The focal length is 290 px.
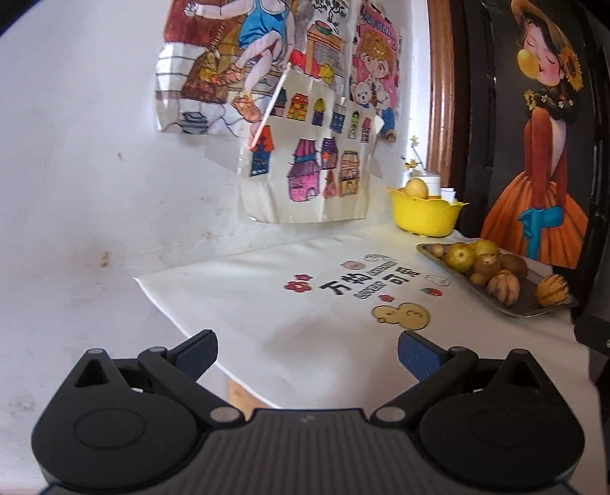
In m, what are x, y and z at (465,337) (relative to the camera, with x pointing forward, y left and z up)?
(0.248, -0.160, -0.074)

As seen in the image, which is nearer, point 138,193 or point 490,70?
point 138,193

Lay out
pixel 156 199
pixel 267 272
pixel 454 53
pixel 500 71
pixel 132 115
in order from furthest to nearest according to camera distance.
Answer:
1. pixel 500 71
2. pixel 454 53
3. pixel 267 272
4. pixel 156 199
5. pixel 132 115

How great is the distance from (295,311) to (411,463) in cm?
23.9

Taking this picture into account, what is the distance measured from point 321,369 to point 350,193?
470 mm

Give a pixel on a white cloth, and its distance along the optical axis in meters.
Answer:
(267, 323), 0.254 meters

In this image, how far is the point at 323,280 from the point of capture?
362 millimetres

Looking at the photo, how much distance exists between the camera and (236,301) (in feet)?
0.933

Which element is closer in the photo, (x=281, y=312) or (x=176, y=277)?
(x=281, y=312)

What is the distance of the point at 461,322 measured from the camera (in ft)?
0.907

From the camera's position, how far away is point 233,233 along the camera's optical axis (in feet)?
1.342

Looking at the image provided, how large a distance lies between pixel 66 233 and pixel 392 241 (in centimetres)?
58.0

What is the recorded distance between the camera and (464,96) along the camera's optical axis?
2.432 ft

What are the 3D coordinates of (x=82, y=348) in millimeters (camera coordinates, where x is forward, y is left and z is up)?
(263, 285, -106)

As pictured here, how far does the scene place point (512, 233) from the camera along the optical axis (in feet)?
2.901

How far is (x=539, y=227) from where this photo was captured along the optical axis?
0.846m

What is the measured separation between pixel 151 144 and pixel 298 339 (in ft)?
0.898

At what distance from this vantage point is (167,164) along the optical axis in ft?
0.987
